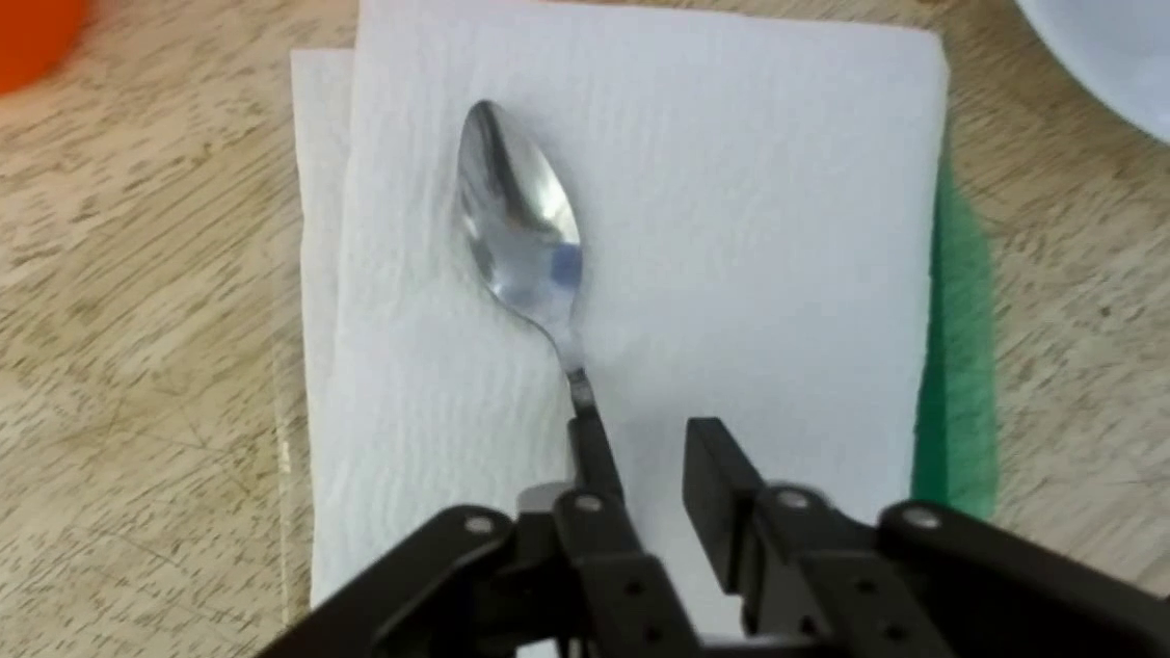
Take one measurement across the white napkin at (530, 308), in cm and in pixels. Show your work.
Actual span ≈ 15.5 cm
Edge pixels: (304, 290), (924, 340)
Span in the image = sqrt((924 - 304)^2 + (340 - 290)^2) = 622 px
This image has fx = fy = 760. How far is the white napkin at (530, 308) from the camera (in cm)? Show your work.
Distance from the camera = focal length * actual span / span in the image = 760 * 15.5 / 622 = 18.9 cm
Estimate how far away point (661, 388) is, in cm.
18.6
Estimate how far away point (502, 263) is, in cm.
18.2
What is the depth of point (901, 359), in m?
0.190
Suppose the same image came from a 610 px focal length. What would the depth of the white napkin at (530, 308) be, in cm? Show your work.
Distance from the camera = focal length * actual span / span in the image = 610 * 15.5 / 622 = 15.2 cm
